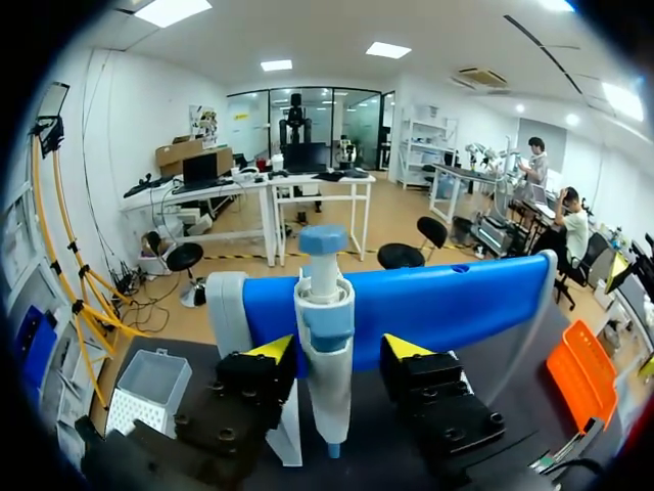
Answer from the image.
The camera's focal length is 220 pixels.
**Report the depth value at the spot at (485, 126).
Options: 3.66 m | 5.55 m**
3.66 m

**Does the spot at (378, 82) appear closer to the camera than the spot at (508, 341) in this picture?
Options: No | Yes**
No

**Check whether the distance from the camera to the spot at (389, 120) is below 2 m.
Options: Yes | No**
No

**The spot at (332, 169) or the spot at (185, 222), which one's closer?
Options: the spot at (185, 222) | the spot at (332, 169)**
the spot at (332, 169)

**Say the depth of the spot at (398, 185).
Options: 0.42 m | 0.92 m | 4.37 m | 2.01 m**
4.37 m

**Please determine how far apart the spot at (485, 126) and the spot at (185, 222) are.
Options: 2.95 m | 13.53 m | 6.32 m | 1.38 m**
6.32 m

